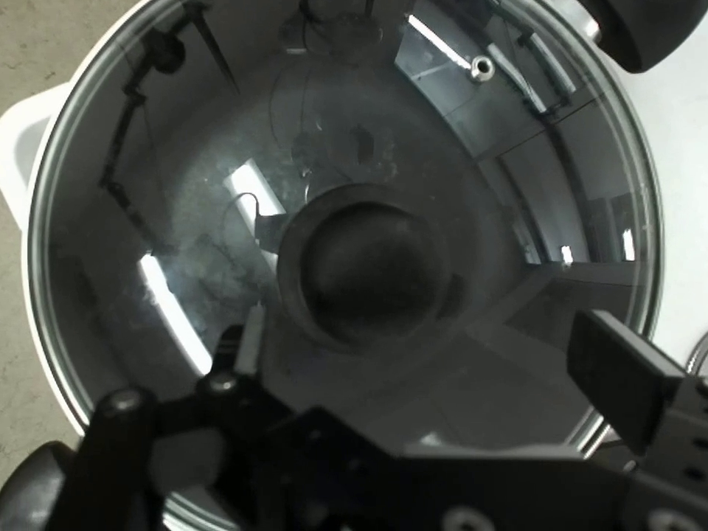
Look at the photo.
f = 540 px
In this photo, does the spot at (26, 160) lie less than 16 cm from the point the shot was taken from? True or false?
false
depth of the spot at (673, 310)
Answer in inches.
14.3 in
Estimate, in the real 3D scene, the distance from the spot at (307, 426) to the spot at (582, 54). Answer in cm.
17.9 cm
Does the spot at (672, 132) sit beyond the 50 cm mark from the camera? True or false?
false
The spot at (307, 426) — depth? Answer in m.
0.094 m
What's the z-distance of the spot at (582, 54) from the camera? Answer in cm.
20.6 cm
